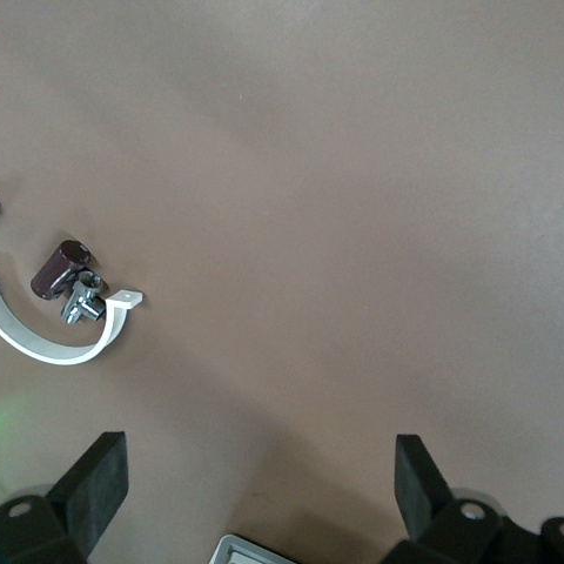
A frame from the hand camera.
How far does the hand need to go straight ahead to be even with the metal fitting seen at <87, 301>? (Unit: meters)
I'd say 0.284 meters.

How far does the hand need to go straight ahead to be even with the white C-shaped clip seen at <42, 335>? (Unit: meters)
I'd say 0.329 meters.

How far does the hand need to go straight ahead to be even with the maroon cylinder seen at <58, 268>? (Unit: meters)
I'd say 0.267 meters.

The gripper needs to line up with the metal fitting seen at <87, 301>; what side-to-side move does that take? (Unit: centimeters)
Best guess: 18.8 centimeters to the left.

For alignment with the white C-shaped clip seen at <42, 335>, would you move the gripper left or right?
I'd say left.

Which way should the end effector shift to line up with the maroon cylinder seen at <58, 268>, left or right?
The maroon cylinder seen at <58, 268>? left.

